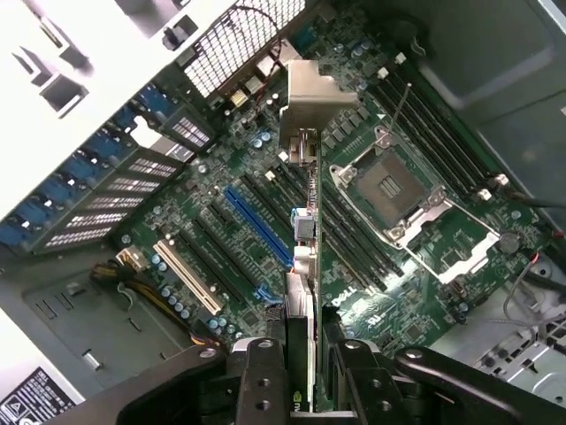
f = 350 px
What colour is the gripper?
Black
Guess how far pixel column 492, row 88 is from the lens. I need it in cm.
26.6
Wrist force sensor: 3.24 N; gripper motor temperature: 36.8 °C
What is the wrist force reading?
3.24 N
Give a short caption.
Gripper holding a card over a motherboard
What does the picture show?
A black gripper holds an expansion card edge-on above a green motherboard inside an open computer case.
